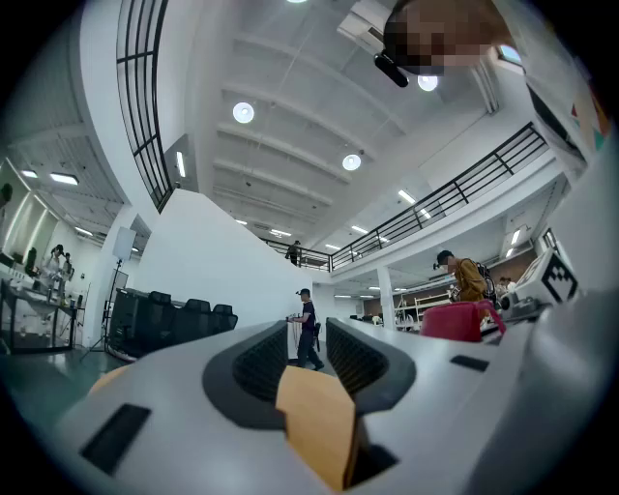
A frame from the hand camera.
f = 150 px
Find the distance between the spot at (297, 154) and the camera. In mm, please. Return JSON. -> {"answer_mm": 4971}
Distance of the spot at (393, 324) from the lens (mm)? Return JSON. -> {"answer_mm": 3514}
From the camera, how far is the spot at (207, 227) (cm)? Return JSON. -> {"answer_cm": 311.4}
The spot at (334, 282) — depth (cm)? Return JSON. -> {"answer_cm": 643.9}
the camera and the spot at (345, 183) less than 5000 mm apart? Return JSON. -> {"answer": false}
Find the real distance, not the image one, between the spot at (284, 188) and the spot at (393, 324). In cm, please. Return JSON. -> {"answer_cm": 676.6}
